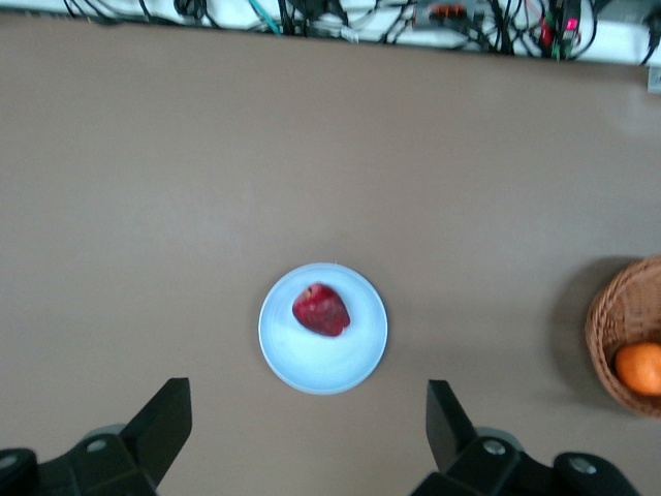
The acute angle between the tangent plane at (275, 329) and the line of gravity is 72 degrees.
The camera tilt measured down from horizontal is 88 degrees.
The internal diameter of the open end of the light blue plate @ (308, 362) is 7 in.
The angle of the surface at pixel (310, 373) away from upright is 74 degrees.
